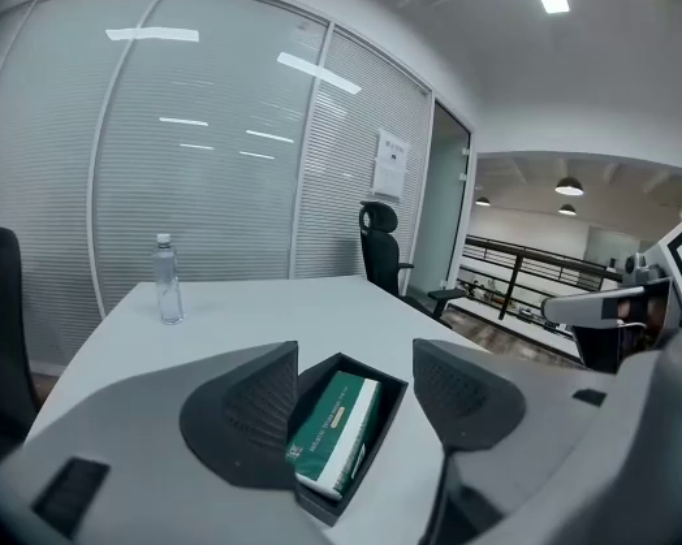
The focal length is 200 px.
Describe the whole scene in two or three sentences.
A gripper with two dark, textured fingertips is held over a white table in an office-like room. Between the fingers is a green and white pack in a black open box, and a clear bottle with a white cap stands farther back on the table. Behind the table are black chairs, glass partitions with blinds, and an open area with a railing and hanging lamps.
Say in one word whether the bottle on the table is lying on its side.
No
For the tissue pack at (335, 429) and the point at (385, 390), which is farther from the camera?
the point at (385, 390)
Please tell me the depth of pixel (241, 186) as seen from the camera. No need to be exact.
892 millimetres
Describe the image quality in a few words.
Wide-angle distortion, slightly soft
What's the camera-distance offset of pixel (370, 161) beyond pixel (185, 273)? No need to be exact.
334 millimetres
